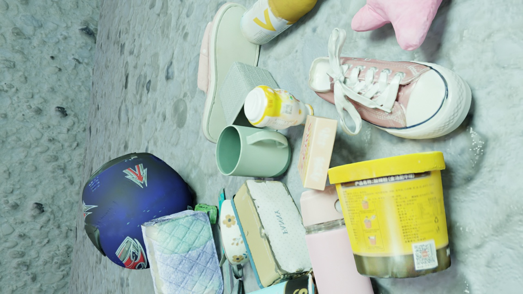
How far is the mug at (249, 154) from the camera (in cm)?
61.6
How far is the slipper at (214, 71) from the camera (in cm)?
74.0
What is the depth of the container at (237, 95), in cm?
67.3
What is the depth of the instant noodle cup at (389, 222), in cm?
39.6
